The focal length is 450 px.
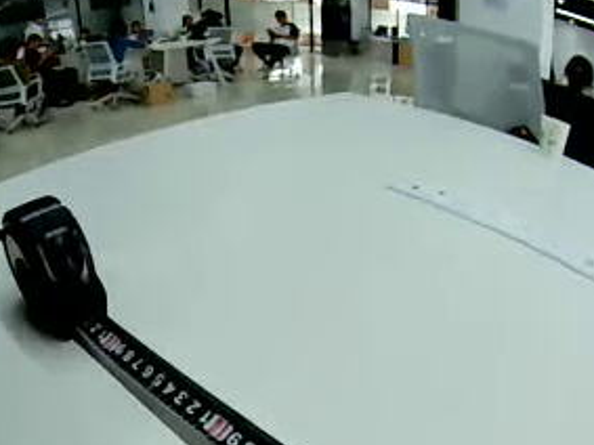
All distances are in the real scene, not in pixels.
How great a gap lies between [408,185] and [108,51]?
4.92m

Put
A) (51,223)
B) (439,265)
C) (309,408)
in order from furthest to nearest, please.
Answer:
(439,265)
(51,223)
(309,408)

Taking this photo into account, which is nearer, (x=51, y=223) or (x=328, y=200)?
(x=51, y=223)

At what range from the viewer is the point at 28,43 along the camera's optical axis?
4.29 meters

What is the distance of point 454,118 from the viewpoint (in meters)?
1.00

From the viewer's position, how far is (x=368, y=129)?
803 millimetres

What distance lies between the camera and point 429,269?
37.4cm

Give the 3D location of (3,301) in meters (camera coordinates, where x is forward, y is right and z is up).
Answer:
(0.299, -0.236, -0.056)

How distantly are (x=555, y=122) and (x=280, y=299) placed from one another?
81.1 centimetres

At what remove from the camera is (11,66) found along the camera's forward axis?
3.95m

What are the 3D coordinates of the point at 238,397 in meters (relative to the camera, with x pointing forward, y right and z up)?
(0.232, -0.031, -0.097)

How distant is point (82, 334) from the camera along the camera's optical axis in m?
0.26

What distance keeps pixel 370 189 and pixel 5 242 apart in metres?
0.39

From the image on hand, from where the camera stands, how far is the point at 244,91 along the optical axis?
4.70m

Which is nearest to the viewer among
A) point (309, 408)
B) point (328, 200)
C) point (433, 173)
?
point (309, 408)

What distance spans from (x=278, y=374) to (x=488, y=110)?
3.961 ft

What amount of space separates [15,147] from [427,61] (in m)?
3.59

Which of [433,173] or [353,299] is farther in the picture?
[433,173]

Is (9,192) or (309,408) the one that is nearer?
(309,408)

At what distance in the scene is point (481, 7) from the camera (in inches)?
185.37

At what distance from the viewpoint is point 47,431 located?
0.19 metres

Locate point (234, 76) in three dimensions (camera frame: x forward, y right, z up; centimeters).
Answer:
(507.2, -66.6, 175.2)

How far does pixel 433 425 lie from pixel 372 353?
6.4cm
